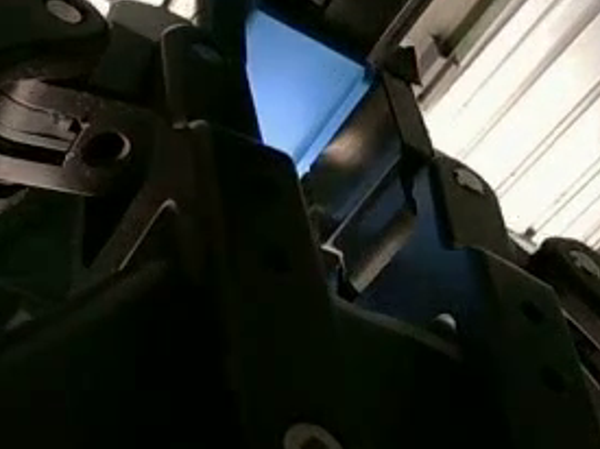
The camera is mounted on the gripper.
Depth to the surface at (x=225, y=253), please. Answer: 3.2 in
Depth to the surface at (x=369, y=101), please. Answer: 5.5 in
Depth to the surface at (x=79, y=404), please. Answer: 2.7 in
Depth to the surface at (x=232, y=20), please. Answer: 5.0 in
